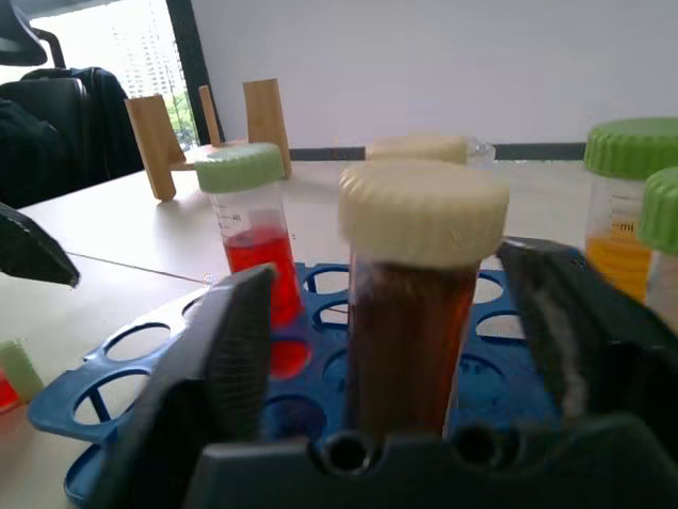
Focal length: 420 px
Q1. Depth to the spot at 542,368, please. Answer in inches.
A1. 3.2 inches

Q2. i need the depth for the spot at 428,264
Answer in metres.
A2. 0.082 metres

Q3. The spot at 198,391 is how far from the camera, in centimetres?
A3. 6.4 centimetres

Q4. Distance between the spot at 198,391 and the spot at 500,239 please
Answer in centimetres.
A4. 6.0 centimetres

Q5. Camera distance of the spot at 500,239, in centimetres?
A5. 8.1 centimetres

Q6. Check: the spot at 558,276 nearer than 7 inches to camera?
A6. yes

